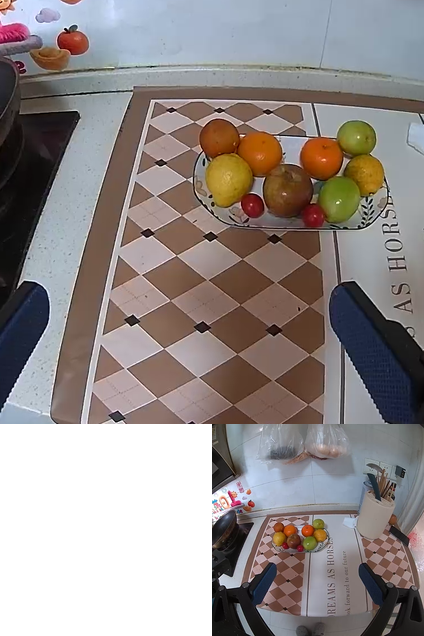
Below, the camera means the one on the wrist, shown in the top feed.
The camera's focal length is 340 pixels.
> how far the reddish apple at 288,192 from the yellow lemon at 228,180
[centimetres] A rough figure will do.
8
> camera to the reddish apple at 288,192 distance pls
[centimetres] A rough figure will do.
40
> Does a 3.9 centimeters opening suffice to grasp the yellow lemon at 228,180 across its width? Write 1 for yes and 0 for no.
0
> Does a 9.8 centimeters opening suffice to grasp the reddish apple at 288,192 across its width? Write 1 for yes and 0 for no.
1
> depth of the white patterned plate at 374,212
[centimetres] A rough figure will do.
41
